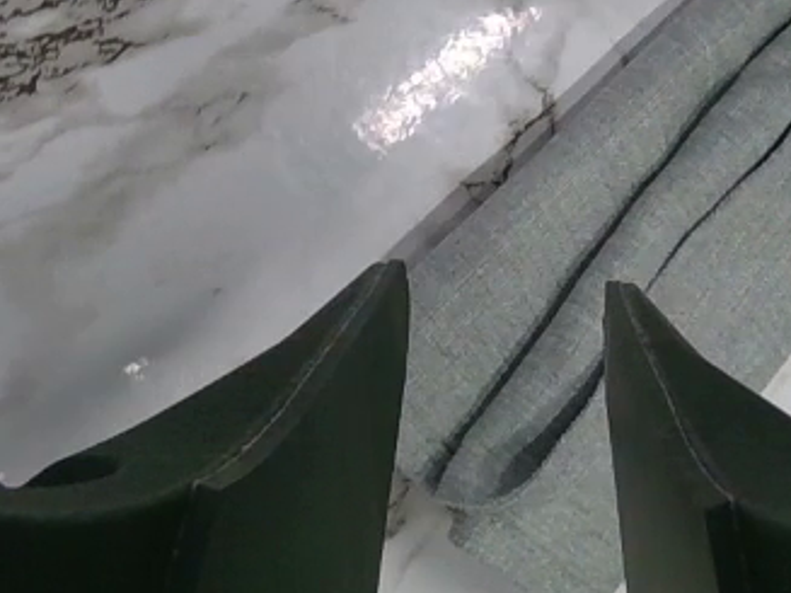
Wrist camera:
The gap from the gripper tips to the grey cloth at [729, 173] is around 9.8 centimeters.
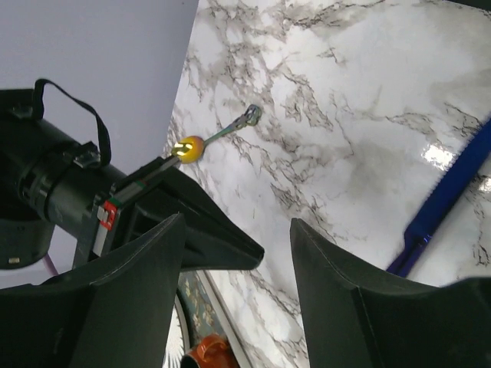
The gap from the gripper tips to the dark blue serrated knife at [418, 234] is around 15.0 centimeters.
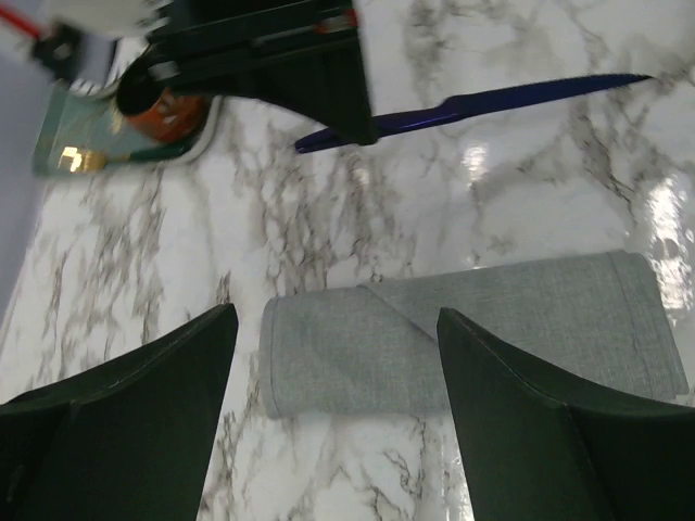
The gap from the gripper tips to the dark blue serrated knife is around 18.3 centimeters.
